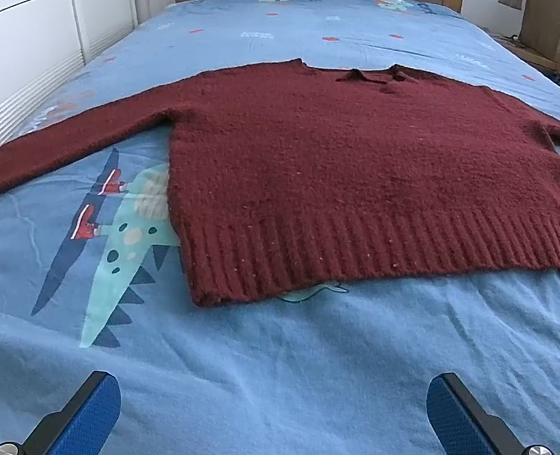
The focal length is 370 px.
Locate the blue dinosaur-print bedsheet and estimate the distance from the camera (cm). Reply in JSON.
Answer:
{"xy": [268, 431], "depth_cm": 15.8}

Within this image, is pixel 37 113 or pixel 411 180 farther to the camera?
pixel 37 113

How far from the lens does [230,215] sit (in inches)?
10.35

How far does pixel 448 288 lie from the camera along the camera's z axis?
22.1cm

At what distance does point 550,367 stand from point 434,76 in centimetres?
51.1

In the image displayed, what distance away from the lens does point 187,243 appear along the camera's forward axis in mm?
244

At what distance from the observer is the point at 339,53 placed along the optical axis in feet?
2.177

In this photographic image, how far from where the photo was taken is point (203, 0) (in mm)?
1448

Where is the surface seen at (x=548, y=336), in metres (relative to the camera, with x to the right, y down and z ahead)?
(0.189, 0.070, 0.196)

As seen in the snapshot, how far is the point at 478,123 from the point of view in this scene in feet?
1.316

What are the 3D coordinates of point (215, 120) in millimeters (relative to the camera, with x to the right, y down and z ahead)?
(-68, -116, 378)

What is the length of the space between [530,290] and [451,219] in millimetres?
83

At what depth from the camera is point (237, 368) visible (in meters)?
0.183

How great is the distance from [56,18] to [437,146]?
168.6 centimetres

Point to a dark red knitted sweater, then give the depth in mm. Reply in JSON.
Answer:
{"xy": [358, 164], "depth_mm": 308}

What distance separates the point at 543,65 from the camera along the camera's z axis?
1.311 metres

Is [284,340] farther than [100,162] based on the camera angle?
No

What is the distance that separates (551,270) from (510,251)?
4.6cm

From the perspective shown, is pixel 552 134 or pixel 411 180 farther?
pixel 552 134
